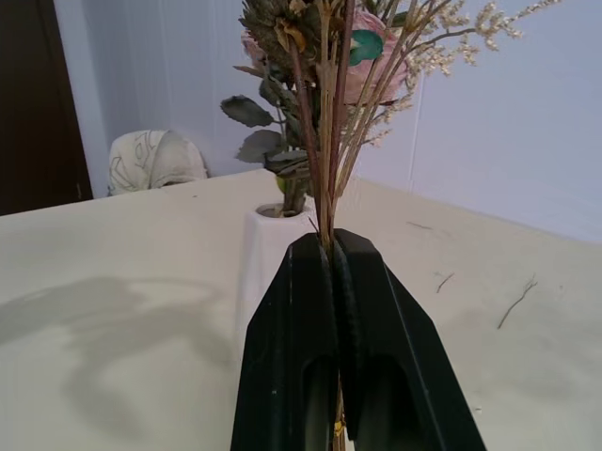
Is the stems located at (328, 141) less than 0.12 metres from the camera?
yes

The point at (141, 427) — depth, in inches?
10.1

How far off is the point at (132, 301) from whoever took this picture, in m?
0.395

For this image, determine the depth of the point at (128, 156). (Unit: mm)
1303

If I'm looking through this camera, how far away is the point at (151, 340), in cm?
33.9

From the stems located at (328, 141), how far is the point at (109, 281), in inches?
16.2

